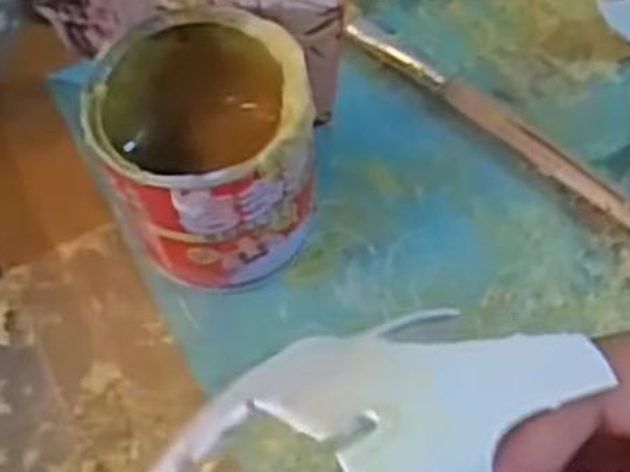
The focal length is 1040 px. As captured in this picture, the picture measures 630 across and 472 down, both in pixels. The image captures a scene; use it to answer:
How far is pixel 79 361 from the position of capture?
1.126 ft

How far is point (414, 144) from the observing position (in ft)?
1.21

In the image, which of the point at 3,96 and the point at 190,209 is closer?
the point at 190,209

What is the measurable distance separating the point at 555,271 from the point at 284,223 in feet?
0.30

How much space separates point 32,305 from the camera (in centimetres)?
35.5

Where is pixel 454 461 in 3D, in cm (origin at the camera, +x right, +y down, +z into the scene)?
(2.4, 3.9, 17.9)

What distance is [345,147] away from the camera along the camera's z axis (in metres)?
0.37

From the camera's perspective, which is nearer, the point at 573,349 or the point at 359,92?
the point at 573,349

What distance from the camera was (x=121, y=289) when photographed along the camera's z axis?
355 millimetres

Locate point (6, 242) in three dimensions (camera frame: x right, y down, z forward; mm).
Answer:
(-108, 2, 369)

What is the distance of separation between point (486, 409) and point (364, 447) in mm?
23

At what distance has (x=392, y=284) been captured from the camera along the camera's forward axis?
0.35 meters

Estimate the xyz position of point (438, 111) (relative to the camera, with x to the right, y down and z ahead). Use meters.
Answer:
(0.044, -0.045, 0.372)

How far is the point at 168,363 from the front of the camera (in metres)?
0.34

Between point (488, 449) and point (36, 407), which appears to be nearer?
point (488, 449)

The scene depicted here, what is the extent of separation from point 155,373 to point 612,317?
148 millimetres

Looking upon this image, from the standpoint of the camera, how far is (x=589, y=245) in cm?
34.6

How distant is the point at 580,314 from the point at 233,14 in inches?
5.75

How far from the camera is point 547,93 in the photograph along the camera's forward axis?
374 mm

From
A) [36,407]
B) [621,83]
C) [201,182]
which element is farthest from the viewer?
[621,83]

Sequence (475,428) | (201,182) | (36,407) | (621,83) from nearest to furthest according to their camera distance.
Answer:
(475,428) → (201,182) → (36,407) → (621,83)

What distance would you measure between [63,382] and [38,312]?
0.03 metres
